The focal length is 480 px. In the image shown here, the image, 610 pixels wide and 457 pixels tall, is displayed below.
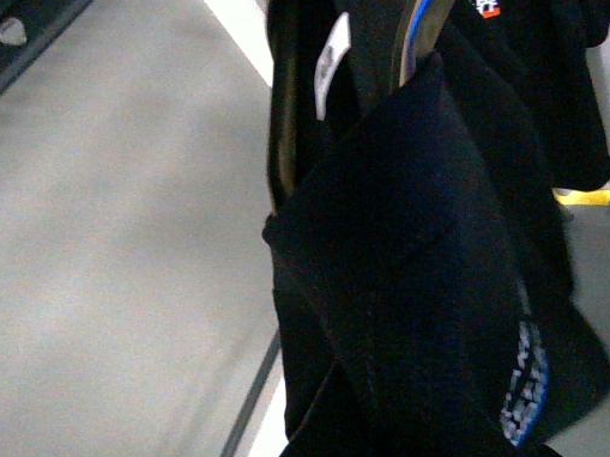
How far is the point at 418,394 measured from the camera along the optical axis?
0.065m

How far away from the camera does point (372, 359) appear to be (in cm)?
6.8

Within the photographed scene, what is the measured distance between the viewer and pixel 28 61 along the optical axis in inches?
13.20

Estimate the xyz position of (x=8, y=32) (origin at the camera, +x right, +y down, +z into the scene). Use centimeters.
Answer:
(-19.3, -12.8, 31.9)

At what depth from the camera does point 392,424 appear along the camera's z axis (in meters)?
0.066

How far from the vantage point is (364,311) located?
2.69 inches

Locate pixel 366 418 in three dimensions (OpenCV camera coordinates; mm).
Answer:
(8, 25, 64)

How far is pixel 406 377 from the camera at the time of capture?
0.067 m

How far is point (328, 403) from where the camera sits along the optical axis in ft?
0.214

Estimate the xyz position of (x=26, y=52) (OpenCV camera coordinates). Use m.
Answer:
(-0.189, -0.121, 0.332)

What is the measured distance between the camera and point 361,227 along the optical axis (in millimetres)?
69

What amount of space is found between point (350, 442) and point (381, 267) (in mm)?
23

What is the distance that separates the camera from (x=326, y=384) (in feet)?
0.220
